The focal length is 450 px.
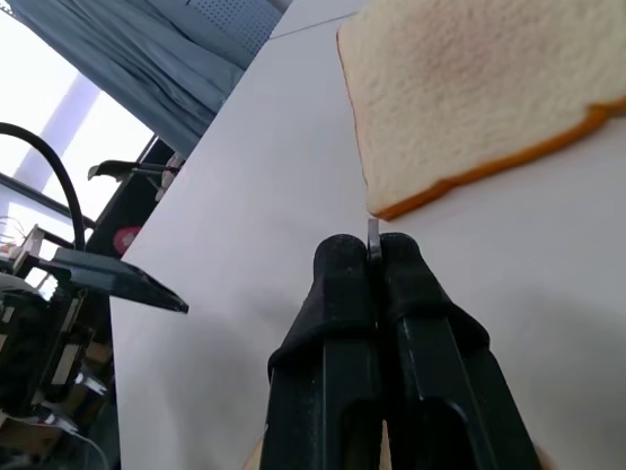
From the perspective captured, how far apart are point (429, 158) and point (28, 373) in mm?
211

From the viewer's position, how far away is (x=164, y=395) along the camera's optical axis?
308mm

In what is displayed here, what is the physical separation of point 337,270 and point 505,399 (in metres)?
0.03

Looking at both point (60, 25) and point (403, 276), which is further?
point (60, 25)

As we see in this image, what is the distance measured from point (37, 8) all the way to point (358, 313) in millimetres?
1420

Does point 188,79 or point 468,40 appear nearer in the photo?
point 468,40

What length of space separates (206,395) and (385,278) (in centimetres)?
21.7

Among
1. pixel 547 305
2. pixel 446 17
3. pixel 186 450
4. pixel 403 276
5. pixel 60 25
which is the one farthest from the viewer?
pixel 60 25

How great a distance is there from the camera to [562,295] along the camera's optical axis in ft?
0.45

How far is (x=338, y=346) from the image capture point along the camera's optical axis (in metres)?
0.06

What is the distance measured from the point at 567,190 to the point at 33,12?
1.40 m

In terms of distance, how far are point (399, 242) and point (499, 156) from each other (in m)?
0.10

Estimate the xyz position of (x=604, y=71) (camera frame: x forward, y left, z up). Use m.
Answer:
(0.143, -0.097, 0.054)

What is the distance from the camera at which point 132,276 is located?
0.18 meters

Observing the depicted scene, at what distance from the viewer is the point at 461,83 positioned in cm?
18.3

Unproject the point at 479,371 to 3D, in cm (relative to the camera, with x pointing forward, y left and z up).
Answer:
(6.5, -2.5, -2.0)

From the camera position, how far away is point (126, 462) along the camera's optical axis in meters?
0.30

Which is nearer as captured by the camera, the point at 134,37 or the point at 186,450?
the point at 186,450

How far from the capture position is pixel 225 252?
350 millimetres

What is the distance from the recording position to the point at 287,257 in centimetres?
27.4

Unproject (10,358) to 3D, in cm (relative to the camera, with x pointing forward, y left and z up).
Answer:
(20.5, 13.8, -5.6)

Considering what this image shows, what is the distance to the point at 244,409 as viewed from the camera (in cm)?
23.2

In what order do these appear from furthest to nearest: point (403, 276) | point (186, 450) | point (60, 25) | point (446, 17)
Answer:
point (60, 25), point (186, 450), point (446, 17), point (403, 276)
